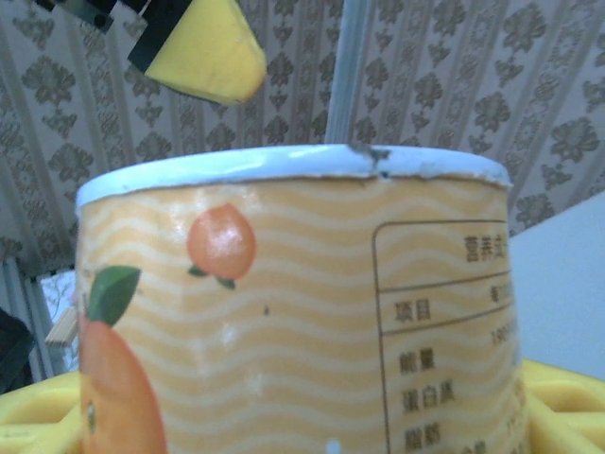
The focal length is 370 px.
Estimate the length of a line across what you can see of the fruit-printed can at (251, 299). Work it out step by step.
Physical size ≈ 7.3 cm
Endpoints: (77, 299), (513, 299)
Apparent size = 513 − 77 = 436 px
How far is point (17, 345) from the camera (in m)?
0.375
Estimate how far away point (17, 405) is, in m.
0.064
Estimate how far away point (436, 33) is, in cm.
70.4
